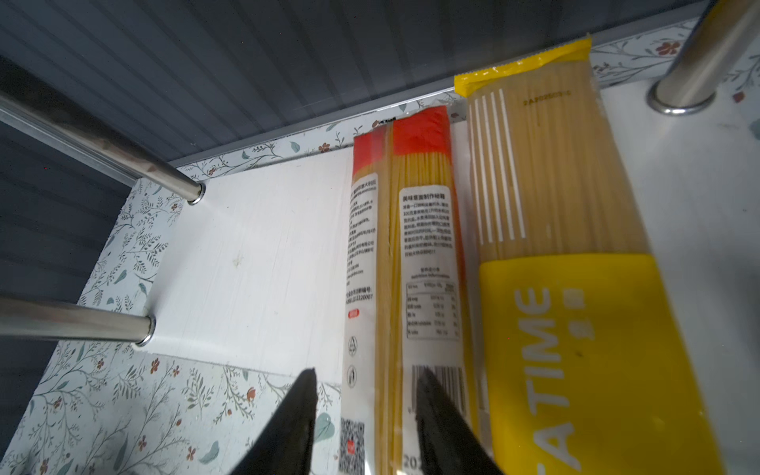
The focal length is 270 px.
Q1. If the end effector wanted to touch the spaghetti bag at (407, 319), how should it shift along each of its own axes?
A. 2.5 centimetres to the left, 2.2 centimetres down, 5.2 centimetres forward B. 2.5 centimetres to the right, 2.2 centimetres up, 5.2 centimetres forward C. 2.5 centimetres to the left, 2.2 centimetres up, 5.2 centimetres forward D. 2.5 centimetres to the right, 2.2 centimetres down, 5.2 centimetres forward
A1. D

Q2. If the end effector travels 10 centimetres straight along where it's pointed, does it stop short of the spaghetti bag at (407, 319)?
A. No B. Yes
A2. A

